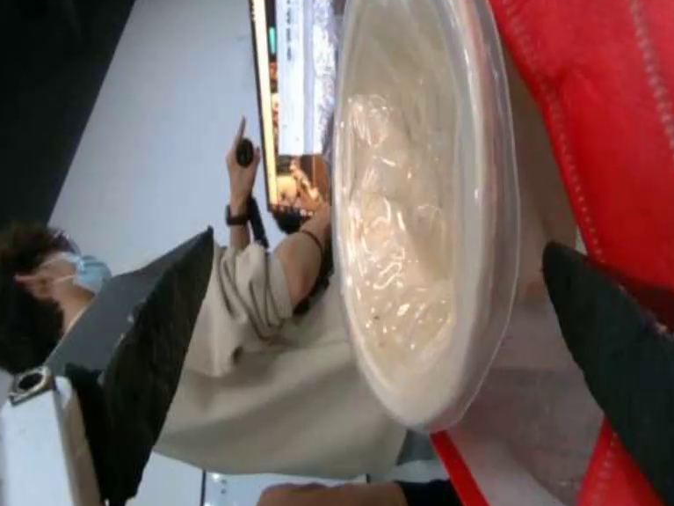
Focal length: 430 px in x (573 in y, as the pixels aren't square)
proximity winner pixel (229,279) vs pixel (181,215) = pixel (229,279)
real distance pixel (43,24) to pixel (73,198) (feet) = 4.1
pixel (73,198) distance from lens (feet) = 11.9
